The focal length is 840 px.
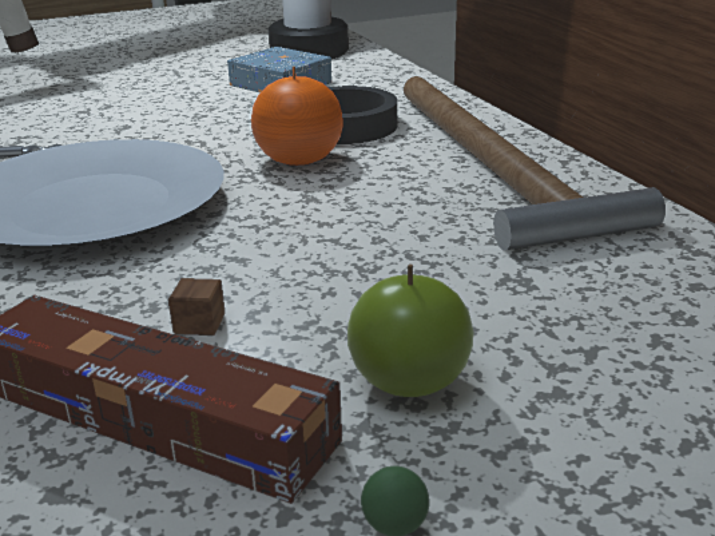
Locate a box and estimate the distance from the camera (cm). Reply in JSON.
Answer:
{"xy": [277, 67], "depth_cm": 86.3}

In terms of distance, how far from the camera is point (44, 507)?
13.77 inches

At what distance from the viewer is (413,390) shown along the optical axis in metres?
0.39

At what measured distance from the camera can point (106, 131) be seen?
785mm

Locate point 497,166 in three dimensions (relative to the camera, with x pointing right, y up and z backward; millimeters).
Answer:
(106, 77, -642)

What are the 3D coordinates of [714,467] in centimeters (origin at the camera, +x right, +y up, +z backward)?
(15.3, -8.6, -36.4)

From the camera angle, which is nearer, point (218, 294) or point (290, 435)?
point (290, 435)

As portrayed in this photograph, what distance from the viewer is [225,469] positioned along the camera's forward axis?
35.8 centimetres

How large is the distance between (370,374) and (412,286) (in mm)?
46

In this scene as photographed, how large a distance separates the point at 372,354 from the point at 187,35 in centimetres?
85.7

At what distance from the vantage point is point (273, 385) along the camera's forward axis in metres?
0.36

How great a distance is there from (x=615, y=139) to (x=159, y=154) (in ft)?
2.33

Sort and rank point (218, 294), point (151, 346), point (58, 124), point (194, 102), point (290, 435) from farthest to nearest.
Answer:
1. point (194, 102)
2. point (58, 124)
3. point (218, 294)
4. point (151, 346)
5. point (290, 435)

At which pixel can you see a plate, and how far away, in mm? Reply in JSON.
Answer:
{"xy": [83, 191], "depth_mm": 645}

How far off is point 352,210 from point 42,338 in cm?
26.7

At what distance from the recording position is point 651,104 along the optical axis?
1088 millimetres

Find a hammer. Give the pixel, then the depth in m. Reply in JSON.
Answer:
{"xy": [536, 183], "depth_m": 0.591}

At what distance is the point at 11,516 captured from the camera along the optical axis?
0.34 metres

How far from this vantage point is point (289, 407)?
0.35 metres

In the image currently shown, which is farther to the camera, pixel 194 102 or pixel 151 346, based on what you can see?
pixel 194 102
